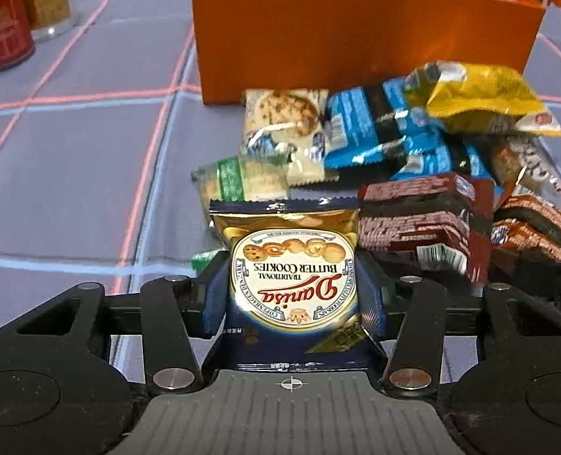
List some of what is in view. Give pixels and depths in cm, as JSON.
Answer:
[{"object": "green-and-white packet", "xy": [243, 177], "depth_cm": 22.8}, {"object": "purple checked tablecloth", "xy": [18, 165], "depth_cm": 25.9}, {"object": "open orange box", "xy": [358, 41], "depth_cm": 26.4}]

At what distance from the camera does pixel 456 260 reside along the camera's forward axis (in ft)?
0.562

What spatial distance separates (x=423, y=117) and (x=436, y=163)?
2.9cm

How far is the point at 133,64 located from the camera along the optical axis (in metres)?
0.344

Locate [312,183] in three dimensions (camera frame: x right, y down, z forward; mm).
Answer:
(21, -28, 254)

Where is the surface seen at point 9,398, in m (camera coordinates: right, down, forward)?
(-0.045, 0.031, 0.052)

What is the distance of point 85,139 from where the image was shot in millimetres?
278

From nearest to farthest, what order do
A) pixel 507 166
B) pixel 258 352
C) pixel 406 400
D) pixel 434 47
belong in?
pixel 406 400 → pixel 258 352 → pixel 507 166 → pixel 434 47

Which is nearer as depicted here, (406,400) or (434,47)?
(406,400)

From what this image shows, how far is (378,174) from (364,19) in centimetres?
11.2

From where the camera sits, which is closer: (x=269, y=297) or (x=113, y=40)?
(x=269, y=297)

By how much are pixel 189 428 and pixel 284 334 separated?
0.073 m

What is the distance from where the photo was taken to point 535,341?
0.067 meters

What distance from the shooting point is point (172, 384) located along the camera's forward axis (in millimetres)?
65

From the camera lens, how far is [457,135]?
24.9cm

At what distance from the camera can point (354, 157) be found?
23.8cm

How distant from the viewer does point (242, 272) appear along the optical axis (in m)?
0.138

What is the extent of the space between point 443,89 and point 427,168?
49 millimetres
